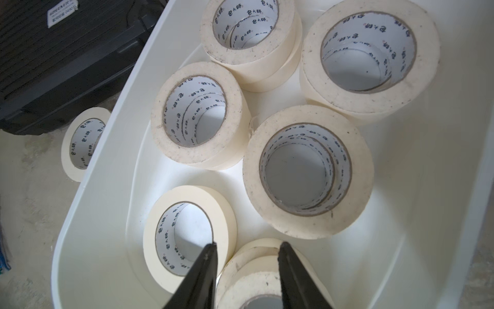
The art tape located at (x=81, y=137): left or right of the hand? left
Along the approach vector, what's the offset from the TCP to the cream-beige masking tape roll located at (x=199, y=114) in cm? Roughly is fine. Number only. 21
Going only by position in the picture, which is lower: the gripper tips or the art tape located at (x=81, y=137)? the gripper tips
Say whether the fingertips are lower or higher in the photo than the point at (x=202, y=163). lower
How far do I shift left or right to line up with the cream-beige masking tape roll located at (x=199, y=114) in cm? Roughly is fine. left: 7
